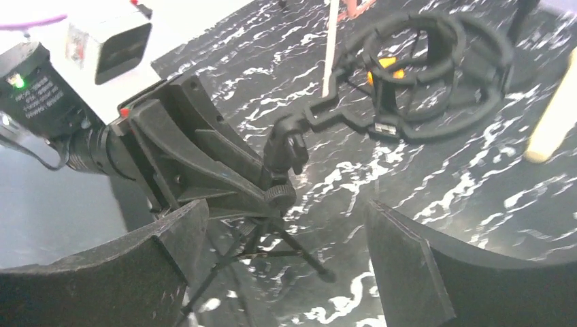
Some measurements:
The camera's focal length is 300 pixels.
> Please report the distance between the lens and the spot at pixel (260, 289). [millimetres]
398 millimetres
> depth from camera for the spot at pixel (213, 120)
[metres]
0.232 metres
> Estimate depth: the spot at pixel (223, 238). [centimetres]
45.4 centimetres
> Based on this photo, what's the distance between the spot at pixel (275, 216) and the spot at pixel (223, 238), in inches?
10.2 inches
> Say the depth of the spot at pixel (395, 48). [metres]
0.575 metres
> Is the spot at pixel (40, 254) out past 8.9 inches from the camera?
yes
